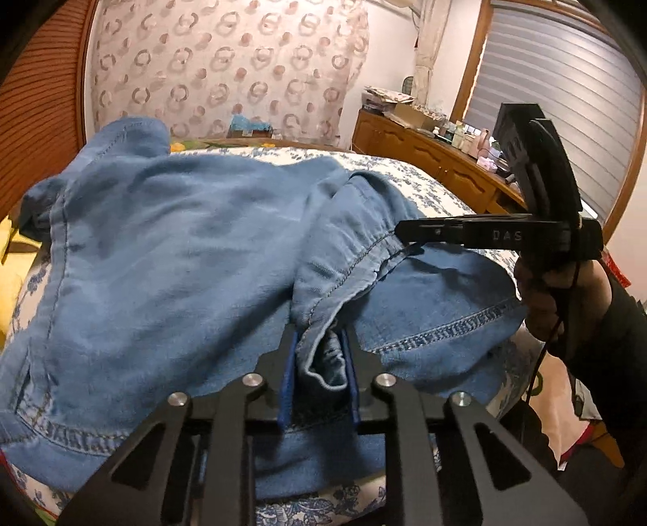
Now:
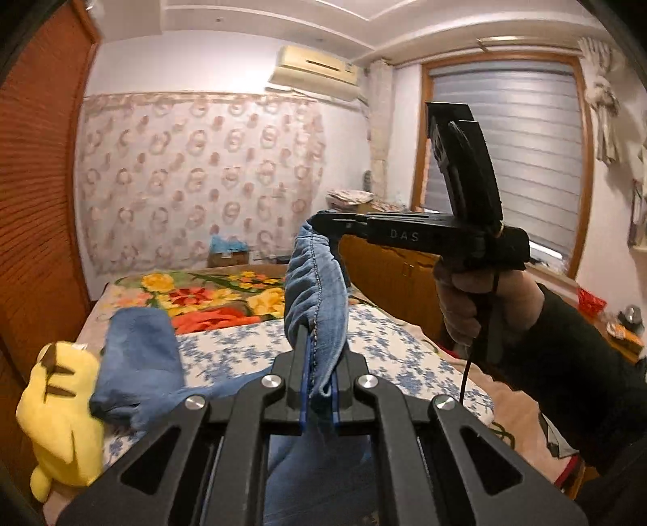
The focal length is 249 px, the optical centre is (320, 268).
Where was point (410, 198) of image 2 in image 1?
[452, 110]
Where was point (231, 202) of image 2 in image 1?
[258, 82]
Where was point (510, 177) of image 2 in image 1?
[559, 120]
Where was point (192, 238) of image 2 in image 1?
[212, 116]
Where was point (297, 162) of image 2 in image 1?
[336, 52]
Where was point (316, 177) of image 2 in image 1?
[354, 70]
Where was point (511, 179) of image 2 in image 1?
[561, 122]
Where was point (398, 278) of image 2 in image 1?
hidden
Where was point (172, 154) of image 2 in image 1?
[199, 34]
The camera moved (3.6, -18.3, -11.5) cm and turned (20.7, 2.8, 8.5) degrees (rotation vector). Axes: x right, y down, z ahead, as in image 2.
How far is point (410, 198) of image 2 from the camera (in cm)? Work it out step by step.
Match in image 1: (452, 110)
Lens distortion: too large to triangulate
Estimated depth ~ 205.8 cm
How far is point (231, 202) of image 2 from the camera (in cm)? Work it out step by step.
Match in image 1: (258, 82)
Lens distortion: too large to triangulate
Estimated depth ~ 199.5 cm
